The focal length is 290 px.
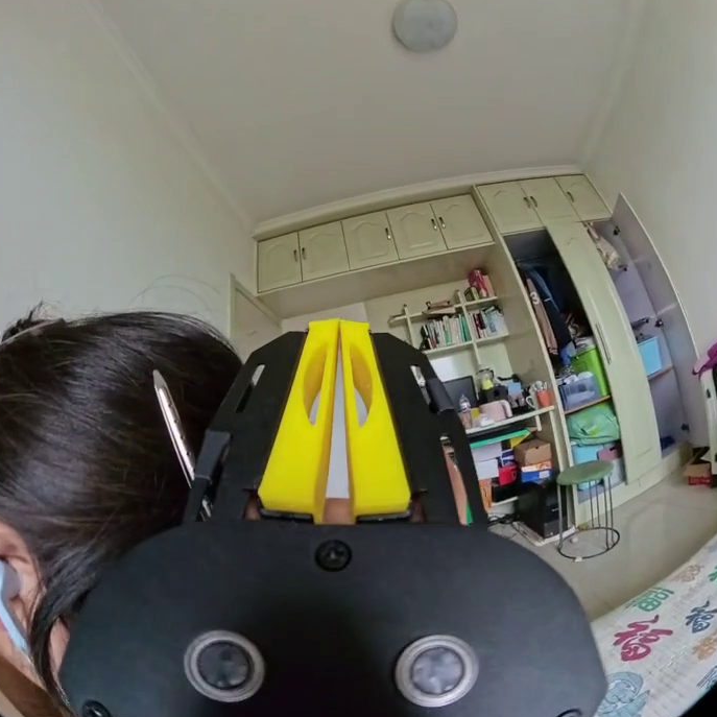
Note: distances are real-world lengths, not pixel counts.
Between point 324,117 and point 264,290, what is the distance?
2022 millimetres

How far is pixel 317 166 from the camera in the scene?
2696mm

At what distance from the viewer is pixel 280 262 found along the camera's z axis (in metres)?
3.42

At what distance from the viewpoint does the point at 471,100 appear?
2075mm

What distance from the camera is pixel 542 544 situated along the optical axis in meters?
2.13

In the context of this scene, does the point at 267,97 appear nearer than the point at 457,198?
Yes

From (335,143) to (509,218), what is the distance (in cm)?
214.2

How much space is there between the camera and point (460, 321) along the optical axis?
3.59m

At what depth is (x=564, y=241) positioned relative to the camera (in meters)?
2.75

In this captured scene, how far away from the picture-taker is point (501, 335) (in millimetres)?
3334

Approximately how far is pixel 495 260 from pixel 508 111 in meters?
1.74

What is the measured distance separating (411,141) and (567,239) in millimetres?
2093

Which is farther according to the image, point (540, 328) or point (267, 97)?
point (540, 328)

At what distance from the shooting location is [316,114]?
2090mm

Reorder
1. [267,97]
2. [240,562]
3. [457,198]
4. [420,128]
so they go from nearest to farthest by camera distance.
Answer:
[240,562]
[267,97]
[420,128]
[457,198]

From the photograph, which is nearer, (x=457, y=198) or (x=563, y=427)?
(x=563, y=427)

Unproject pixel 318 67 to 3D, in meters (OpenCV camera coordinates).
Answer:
(-0.284, -2.374, 1.642)

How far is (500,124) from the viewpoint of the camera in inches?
92.45

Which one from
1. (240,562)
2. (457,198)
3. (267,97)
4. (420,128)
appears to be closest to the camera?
(240,562)

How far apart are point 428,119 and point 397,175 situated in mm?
793

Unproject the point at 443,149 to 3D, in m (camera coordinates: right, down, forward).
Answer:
(0.989, -2.283, 2.679)

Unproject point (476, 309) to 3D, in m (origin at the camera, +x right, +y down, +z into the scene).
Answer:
(1.530, -0.607, 3.593)

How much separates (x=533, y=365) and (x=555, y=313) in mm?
611
